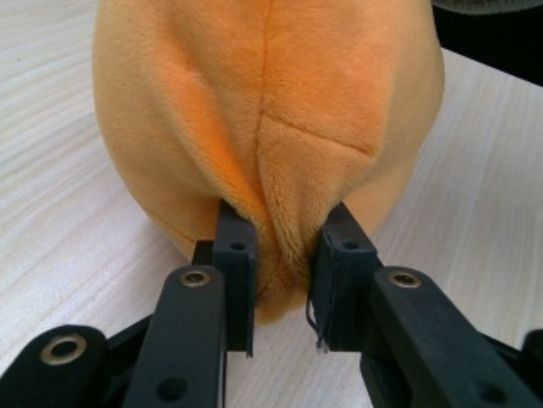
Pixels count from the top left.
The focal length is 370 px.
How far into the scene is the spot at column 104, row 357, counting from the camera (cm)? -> approximately 5.5 cm
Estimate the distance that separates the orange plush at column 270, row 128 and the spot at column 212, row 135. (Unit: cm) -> approximately 1.3 cm
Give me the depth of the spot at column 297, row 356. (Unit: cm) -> approximately 13.6 cm
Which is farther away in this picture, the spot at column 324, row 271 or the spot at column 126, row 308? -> the spot at column 126, row 308
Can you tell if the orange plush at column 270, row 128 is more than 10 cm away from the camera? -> nope
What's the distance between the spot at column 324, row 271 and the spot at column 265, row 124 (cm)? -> approximately 3.3 cm
